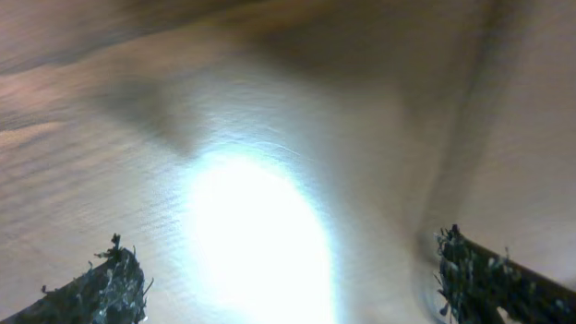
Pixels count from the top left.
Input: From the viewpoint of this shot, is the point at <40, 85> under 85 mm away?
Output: nope
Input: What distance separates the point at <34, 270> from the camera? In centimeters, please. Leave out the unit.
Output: 14.6
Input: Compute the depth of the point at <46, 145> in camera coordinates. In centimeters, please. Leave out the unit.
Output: 12.3
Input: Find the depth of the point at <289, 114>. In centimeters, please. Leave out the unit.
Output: 12.7
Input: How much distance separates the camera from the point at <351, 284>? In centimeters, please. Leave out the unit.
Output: 16.7
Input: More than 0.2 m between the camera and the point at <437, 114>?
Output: nope
